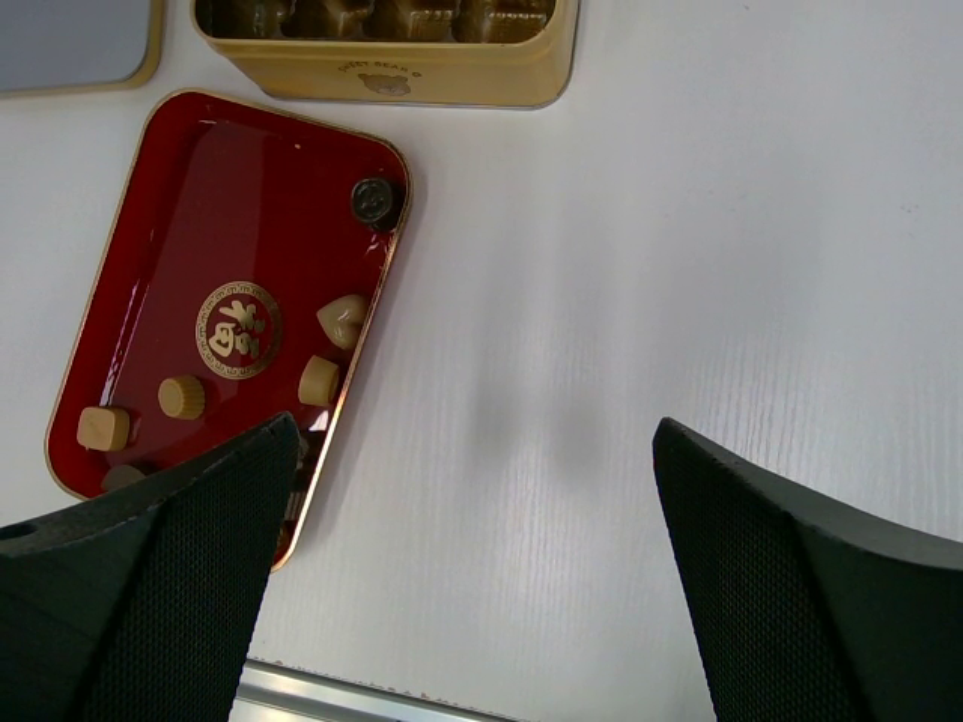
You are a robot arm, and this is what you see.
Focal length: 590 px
If the frame stays fixed, which way must the picture move to put the red tray at pixel (235, 218) in the centre, left or right? -> right
Which side edge, left or right, could the red tray at pixel (235, 218) reach with the shorter sideways trip? -> left
